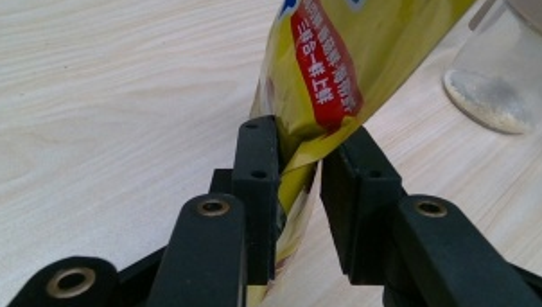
Give me the range from the camera to the spot at 311,304.
0.172 m from the camera.
Can you estimate how far the spot at 311,304 is from the spot at 320,223?
Around 0.042 m, point to point.
Between the spot at 92,29 and the spot at 47,60, what's the distance?
It comes to 0.040 m.
Tell me the distance between the camera and the spot at 508,160.
Estimated at 0.272 m.
